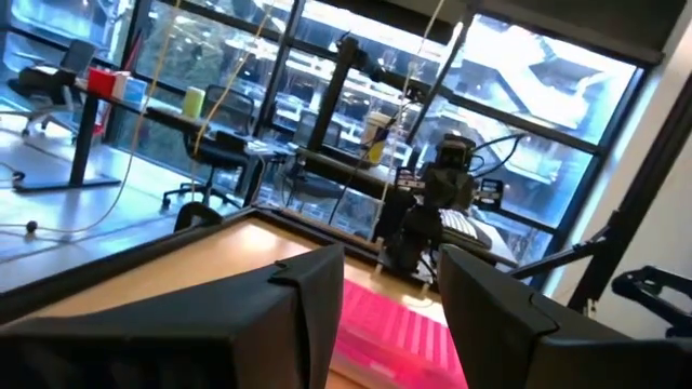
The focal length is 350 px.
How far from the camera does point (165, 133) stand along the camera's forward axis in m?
3.113

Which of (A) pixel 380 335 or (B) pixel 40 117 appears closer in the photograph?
(A) pixel 380 335

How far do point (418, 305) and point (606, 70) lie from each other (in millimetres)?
2924

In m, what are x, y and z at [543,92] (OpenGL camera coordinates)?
(1.534, 0.834, -2.746)

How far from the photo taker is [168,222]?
7.632ft

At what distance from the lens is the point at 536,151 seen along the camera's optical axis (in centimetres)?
281.1

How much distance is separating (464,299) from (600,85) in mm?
3306

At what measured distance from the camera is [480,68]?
9.274 feet

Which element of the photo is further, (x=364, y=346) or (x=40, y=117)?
(x=40, y=117)

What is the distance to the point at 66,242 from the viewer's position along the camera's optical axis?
1.743 m

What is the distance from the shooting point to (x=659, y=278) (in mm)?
643

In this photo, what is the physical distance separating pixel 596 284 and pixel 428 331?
0.462 meters

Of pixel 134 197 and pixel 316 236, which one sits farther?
pixel 134 197

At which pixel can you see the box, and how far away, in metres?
[389, 325], 0.417 metres

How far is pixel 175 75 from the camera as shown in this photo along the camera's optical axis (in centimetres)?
308.8

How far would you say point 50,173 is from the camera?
230.5 centimetres

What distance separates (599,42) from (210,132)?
275.5 centimetres

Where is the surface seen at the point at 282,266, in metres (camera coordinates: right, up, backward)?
(-0.016, -0.016, -0.082)
